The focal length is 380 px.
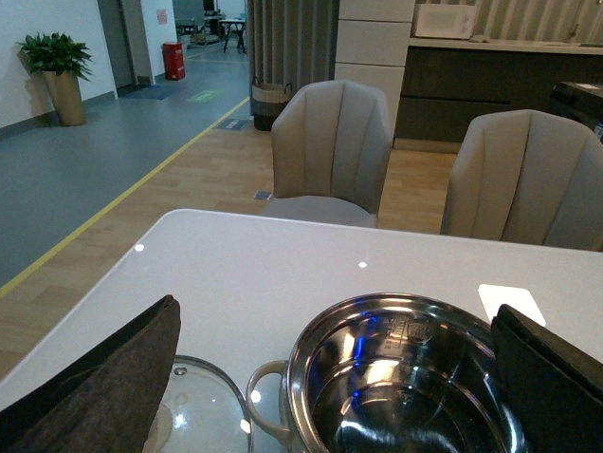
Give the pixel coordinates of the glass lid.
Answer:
[201,408]

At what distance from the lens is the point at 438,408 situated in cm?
40.5

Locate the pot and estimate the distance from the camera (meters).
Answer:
(302, 364), 0.350 meters

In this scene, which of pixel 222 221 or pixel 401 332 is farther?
pixel 222 221

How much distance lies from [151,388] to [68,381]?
21 mm

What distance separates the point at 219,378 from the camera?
0.482 meters

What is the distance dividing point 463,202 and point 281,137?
2.378 ft

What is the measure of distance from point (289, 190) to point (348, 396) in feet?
4.094

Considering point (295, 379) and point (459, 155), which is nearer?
point (295, 379)

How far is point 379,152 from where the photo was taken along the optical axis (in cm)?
139.7

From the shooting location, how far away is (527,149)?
1146 millimetres

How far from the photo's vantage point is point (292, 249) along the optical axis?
0.767 metres

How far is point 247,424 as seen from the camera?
1.420ft

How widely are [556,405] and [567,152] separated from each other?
127.1 centimetres

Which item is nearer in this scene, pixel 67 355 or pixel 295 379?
pixel 295 379

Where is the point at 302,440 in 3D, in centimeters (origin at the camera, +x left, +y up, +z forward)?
(-0.1, -16.6, 29.0)

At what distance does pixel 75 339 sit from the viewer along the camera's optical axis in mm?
545

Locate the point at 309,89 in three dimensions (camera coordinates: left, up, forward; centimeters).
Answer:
(-3.2, 54.9, 153.2)

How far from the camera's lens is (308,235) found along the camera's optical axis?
81.5cm
